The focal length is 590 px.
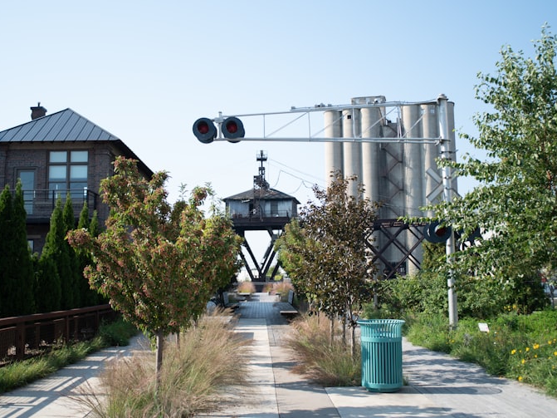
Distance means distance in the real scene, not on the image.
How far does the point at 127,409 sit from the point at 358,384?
15.3 ft

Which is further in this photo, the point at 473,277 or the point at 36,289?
the point at 36,289

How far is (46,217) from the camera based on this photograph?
2517 cm

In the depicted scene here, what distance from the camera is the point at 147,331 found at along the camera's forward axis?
9.02 m

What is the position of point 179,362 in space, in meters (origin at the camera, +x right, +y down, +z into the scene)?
(-1.61, 2.50, 9.67)

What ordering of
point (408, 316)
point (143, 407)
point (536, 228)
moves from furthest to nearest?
point (408, 316)
point (536, 228)
point (143, 407)

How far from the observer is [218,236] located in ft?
31.3

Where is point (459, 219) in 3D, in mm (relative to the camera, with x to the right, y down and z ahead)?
(3346, 200, 10988)

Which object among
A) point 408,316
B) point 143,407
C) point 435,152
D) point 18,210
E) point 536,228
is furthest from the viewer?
point 435,152

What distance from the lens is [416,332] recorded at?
1695 cm

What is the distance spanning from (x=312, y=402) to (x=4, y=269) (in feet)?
26.8

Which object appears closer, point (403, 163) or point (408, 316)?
point (408, 316)

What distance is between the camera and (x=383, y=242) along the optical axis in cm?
4834

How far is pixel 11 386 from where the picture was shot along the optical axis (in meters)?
9.95

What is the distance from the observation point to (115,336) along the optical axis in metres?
17.0

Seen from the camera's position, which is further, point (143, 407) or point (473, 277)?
point (473, 277)

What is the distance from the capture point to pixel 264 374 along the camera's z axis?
11749 mm

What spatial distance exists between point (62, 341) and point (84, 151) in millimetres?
13683

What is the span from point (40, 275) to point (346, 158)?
36213 millimetres

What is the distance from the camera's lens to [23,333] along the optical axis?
11529mm

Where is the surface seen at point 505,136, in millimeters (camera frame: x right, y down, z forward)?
(3954, -1255, 10334)

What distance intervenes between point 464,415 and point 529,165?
4136mm

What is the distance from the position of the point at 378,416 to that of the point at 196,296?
332 centimetres
